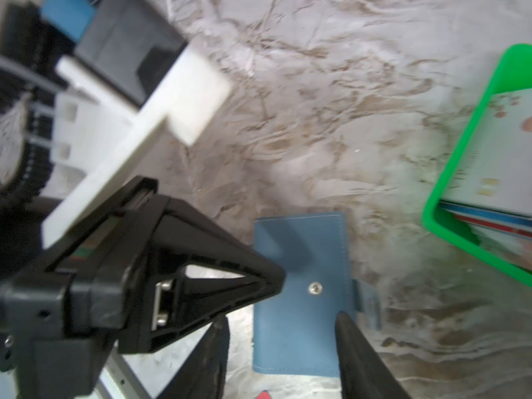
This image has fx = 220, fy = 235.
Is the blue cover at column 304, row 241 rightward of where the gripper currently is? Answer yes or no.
yes
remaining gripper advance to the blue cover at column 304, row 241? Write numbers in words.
seventy-seven millimetres
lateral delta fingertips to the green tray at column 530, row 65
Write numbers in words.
right: one hundred sixty-two millimetres
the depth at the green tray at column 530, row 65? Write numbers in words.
one hundred forty-seven millimetres
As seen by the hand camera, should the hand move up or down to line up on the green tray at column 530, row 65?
up
